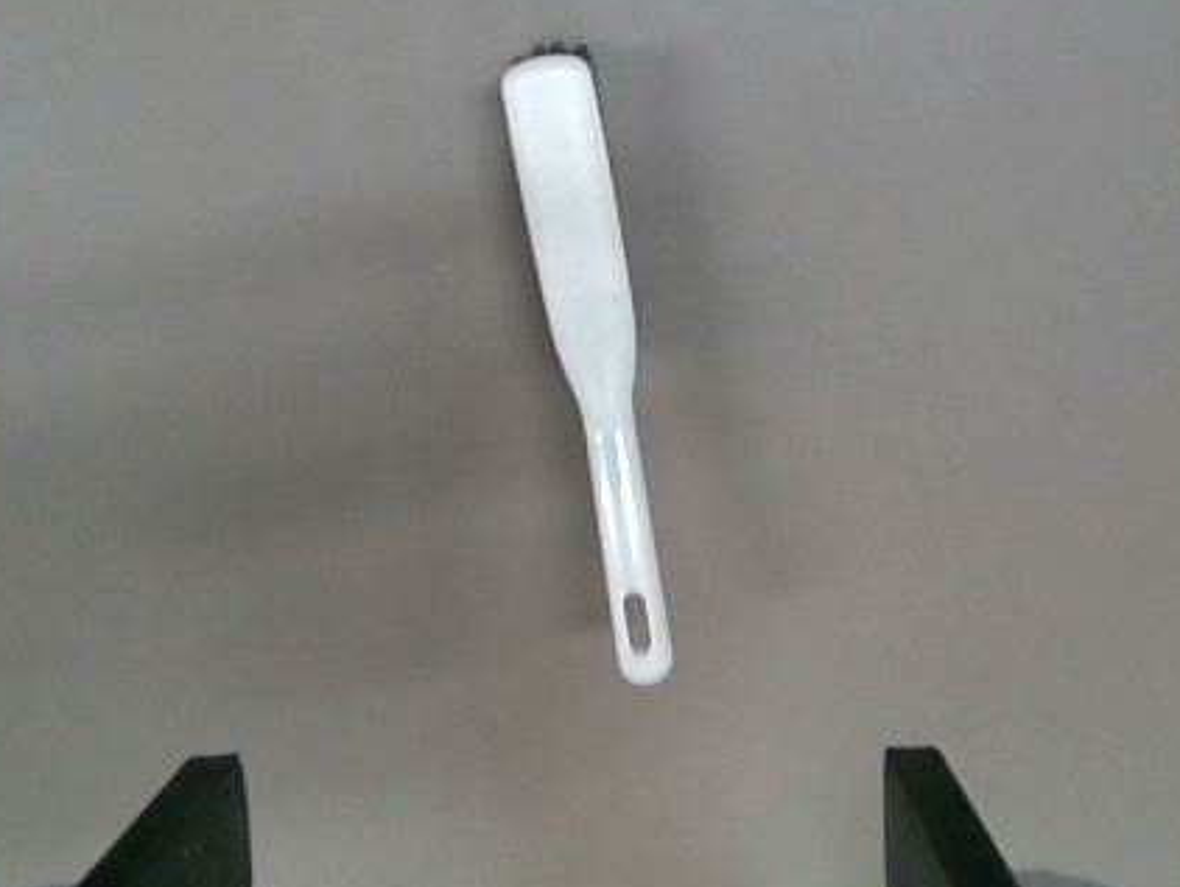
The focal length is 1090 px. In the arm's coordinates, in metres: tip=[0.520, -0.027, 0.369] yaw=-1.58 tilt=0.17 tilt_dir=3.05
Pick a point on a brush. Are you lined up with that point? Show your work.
Brush: pixel (577, 258)
Where the gripper would land: (616, 294)
Offset right in the image ≈ -0.016 m
Offset up in the image ≈ 0.018 m
Image right, in the arm's axes = (cos(yaw), sin(yaw)) = (cos(-1.58), sin(-1.58)) = (-0.009, -1.000)
Image up, in the arm's axes = (-sin(yaw), cos(yaw)) = (1.000, -0.009)
Move = offset right × image right + offset up × image up = -0.016 × (-0.009, -1.000) + 0.018 × (1.000, -0.009) = (0.018, 0.016) m
New position = tip + move = (0.520, -0.027) + (0.018, 0.016) = (0.538, -0.011) m
Distance to move = √(0.018² + 0.016²) = 0.024 m
Lined up (within 0.02 m)? 0.024 ≥ 0.02, so no
